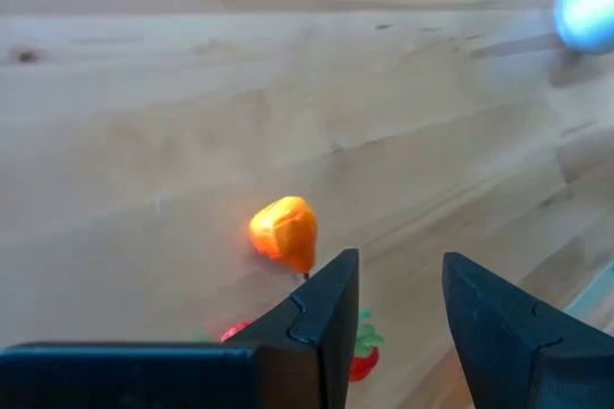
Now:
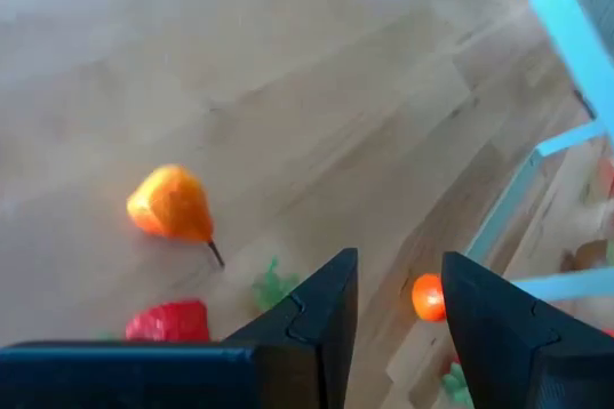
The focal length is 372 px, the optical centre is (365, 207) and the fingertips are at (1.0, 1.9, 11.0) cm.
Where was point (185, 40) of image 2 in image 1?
[329, 86]
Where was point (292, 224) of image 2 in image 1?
[380, 275]
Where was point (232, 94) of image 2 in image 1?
[356, 140]
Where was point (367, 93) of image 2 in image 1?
[470, 165]
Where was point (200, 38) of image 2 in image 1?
[341, 86]
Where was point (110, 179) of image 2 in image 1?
[239, 196]
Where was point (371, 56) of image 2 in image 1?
[480, 131]
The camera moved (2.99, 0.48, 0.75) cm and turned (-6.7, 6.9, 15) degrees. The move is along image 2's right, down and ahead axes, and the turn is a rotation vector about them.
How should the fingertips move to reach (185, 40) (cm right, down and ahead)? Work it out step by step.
Match in image 1: (329, 86)
Lens distortion: small
With the camera's turn undone = (329, 86) rotated by (6.7, -6.9, -15) degrees = (242, 53)
Shift in x = 242 - 185 = 57 px
Pixels from centre = 242 - 365 = -123 px
Depth = (focal length * move right - pixels from centre * move ahead) / shift = (372 * 2.99 - (-123) * 0.75) / 57 = (1112.28 - (-92.25)) / 57 = 1204.53 / 57 = 21.1 cm
Right of the camera: about -10.3 cm
Down from the camera: about -9.6 cm
Offset = (right, down, depth) - fingertips = (-10.3, -9.6, 21.1) - (1.0, 1.9, 11.0) = (-11.3, -11.5, 10.1) cm
If I closed now, would that point be between the fingertips? no
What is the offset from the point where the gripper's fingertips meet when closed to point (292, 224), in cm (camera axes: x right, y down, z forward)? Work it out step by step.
Match in image 1: (380, 275)
Lens distortion: small
With the camera's turn undone = (380, 275) rotated by (6.7, -6.9, -15) degrees = (347, 231)
Shift in x = 347 - 292 = 55 px
Pixels from centre = 347 - 365 = -18 px
Depth = (focal length * move right - pixels from centre * move ahead) / shift = (372 * 2.99 - (-18) * 0.75) / 55 = (1112.28 - (-13.5)) / 55 = 1125.78 / 55 = 20.5 cm
Right of the camera = (x - centre x) * depth / focal length = (292 - 365) * 20.5 / 372 = -4.0 cm
Down from the camera = (y - centre y) * depth / focal length = (224 - 207) * 20.5 / 372 = 0.9 cm
Offset = (right, down, depth) - fingertips = (-4.0, 0.9, 20.5) - (1.0, 1.9, 11.0) = (-5.0, -1.0, 9.5) cm
If I closed now, would that point be between the fingertips? no
